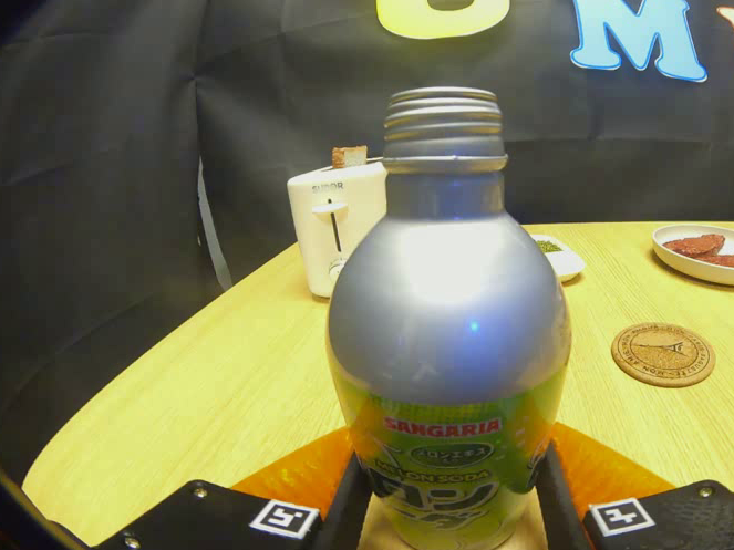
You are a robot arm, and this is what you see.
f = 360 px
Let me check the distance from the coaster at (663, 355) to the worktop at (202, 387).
36.7 cm
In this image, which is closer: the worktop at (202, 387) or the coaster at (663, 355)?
The coaster
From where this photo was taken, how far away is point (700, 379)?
15.4 cm
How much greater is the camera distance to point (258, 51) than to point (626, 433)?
48.3 cm
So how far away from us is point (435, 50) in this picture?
54.6 cm
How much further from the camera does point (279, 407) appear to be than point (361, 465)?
12.9 cm
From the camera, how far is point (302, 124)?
66.9 cm
